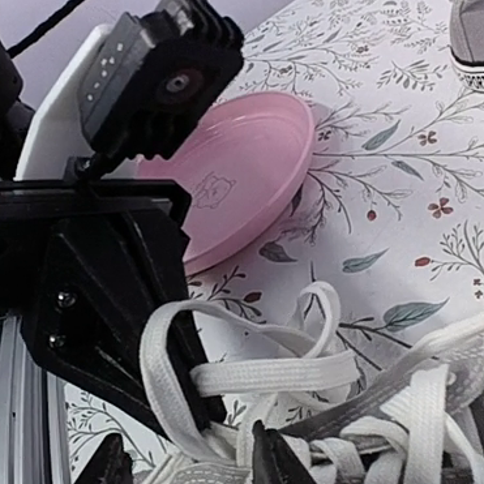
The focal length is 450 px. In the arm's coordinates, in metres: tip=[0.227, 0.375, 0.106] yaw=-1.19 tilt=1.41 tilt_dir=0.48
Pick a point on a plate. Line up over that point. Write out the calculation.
Plate: at (243, 172)
Spot straight below the gripper: (235, 473)
Offset right in the image ≈ -0.004 m
Offset up in the image ≈ 0.258 m
Image right, in the arm's axes = (cos(yaw), sin(yaw)) = (cos(-1.19), sin(-1.19)) = (0.372, -0.928)
Image up, in the arm's axes = (-sin(yaw), cos(yaw)) = (0.928, 0.372)
Move = offset right · image right + offset up · image up = -0.004 · (0.372, -0.928) + 0.258 · (0.928, 0.372) = (0.238, 0.100) m
New position = tip + move = (0.227, 0.375) + (0.238, 0.100) = (0.465, 0.475) m
Length of the move = √(0.238² + 0.100²) = 0.258 m
Lined up before the move (within 0.02 m)? 0.258 ≥ 0.02, so no
